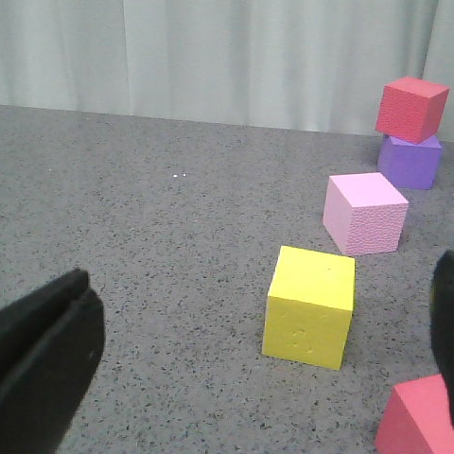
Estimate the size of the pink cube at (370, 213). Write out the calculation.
Actual size ≈ 8.9 cm
Edge pixels: (324, 217), (406, 210)
Size in pixels = √((406 - 324)² + (217 - 210)²) = 82 px
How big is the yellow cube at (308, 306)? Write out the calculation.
Actual size ≈ 8.3 cm
Edge pixels: (298, 361), (320, 252)
Size in pixels = √((320 - 298)² + (361 - 252)²) = 111 px
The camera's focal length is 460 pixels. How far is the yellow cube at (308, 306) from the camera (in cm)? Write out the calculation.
Distance = focal length × actual size / size in pixels = 460 × 8.3 / 111 = 34.4 cm
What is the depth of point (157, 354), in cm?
35.0
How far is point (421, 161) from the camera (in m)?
0.582
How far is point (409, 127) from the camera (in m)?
0.571
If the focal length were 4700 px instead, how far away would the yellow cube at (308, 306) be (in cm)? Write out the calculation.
Distance = focal length × actual size / size in pixels = 4700 × 8.3 / 111 = 351.4 cm
